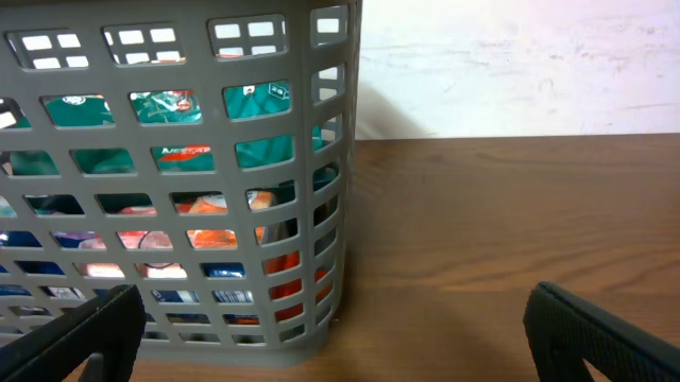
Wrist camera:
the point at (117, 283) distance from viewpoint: 194 millimetres
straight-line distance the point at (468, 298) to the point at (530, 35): 430 millimetres
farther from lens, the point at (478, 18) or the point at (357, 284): the point at (478, 18)
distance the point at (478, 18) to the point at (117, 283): 557 millimetres
